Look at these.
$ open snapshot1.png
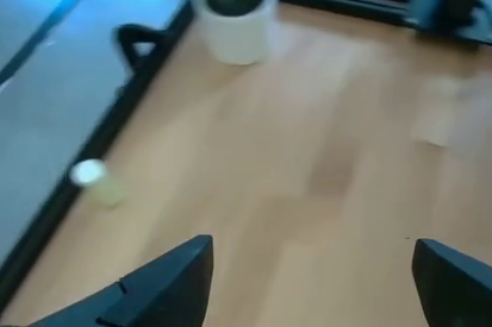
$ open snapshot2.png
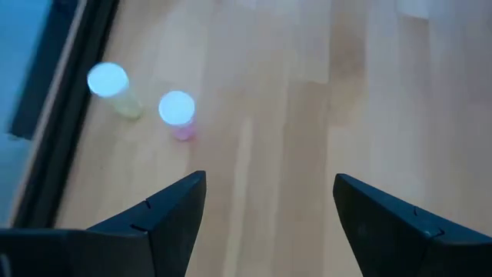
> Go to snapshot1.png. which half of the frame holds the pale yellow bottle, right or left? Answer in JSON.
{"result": "left"}
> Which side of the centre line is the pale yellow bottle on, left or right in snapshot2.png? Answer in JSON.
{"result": "left"}
